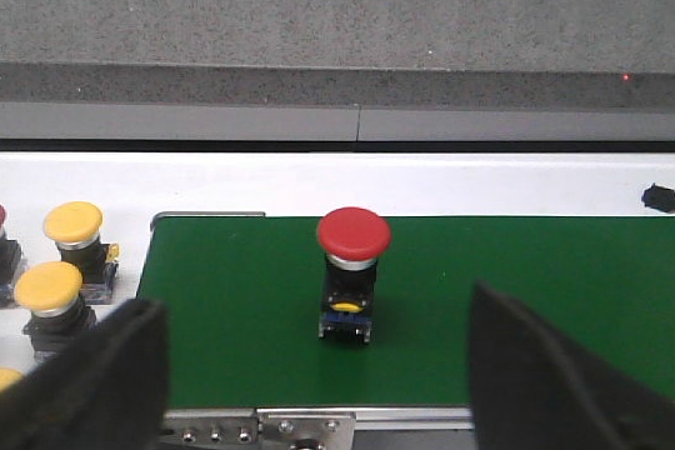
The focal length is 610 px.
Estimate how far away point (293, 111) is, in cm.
58.3
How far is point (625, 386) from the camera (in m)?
0.08
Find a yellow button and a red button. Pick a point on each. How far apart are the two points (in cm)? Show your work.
Yellow button: at (73, 221), depth ≈ 41.7 cm
Red button: at (350, 233), depth ≈ 31.9 cm
Offset in the image plane ≈ 18.2 cm
Depth offset = 41.7 - 31.9 = 9.8 cm
Straight-line distance = √(offset in the image plane² + depth offset²) = √(18.2² + 9.8²) = 20.7 cm
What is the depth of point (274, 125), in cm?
59.5
